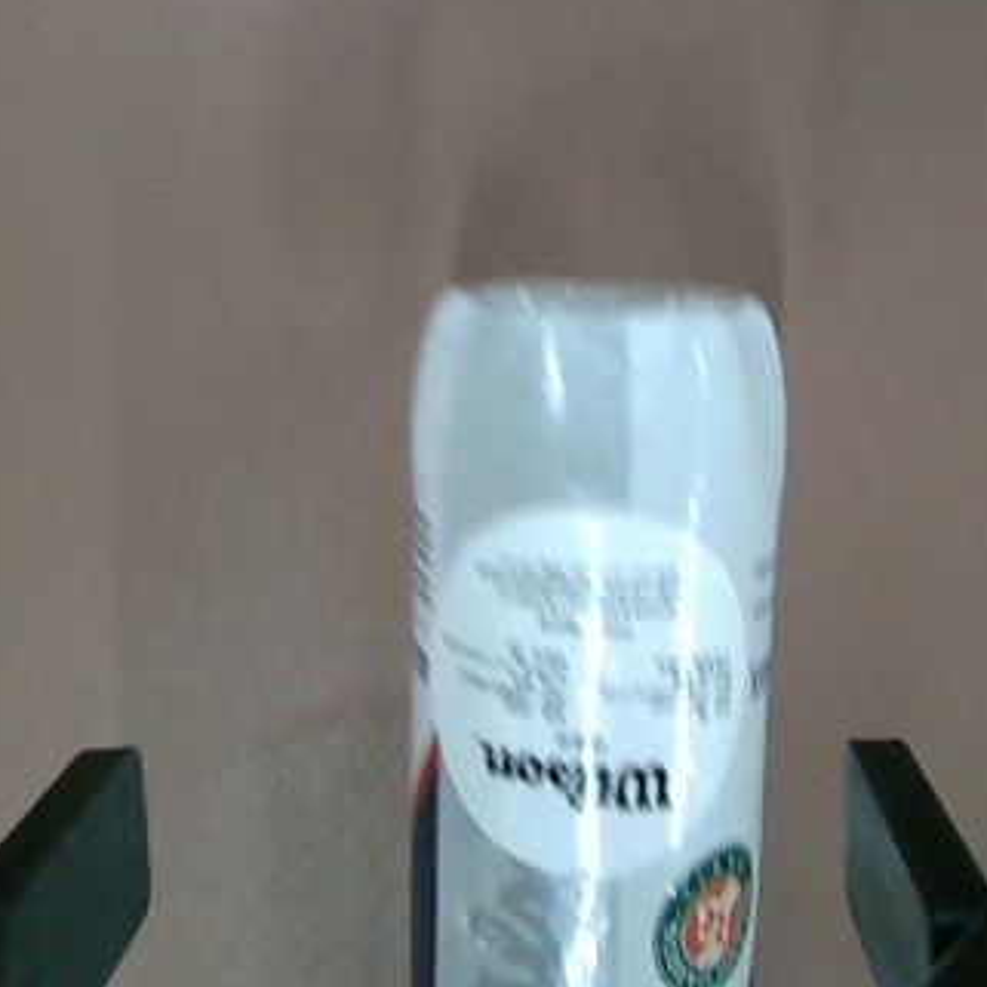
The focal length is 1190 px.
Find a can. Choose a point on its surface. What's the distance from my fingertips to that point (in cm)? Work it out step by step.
Where the fingertips would meet: pixel (494, 763), depth ≈ 16.4 cm
Can: pixel (598, 450), depth ≈ 21.2 cm
Forward = object depth - fingertip depth = 21.2 - 16.4 = 4.8 cm
Right of the fingertips ≈ 1.5 cm
Down from the fingertips ≈ -3.9 cm
Distance = sqrt(forward^2 + right^2 + down^2) = sqrt(4.8^2 + 1.5^2 + (-3.9)^2) = 6.4 cm
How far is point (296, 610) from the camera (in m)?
0.29
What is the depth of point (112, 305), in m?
0.28
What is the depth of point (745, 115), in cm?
28.4
